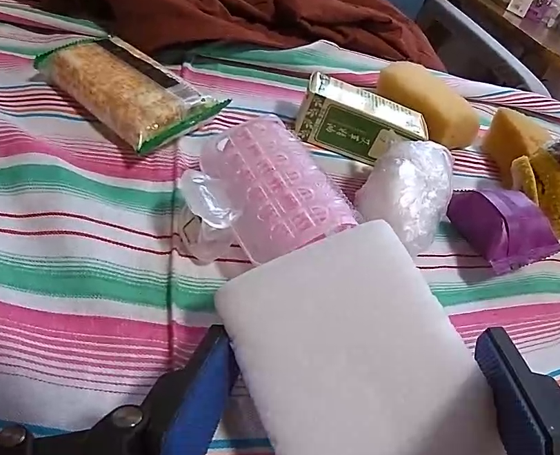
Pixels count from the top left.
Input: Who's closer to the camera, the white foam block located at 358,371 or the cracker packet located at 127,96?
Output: Pretty sure it's the white foam block.
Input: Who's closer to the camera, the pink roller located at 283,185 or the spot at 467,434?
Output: Pretty sure it's the spot at 467,434.
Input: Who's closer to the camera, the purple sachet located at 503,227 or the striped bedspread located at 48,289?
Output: Pretty sure it's the striped bedspread.
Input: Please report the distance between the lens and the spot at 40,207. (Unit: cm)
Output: Somewhere near 14.5 cm.
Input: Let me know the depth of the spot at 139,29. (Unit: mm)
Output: Estimated at 235 mm.
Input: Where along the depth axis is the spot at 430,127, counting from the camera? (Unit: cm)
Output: Looks like 25.6 cm.
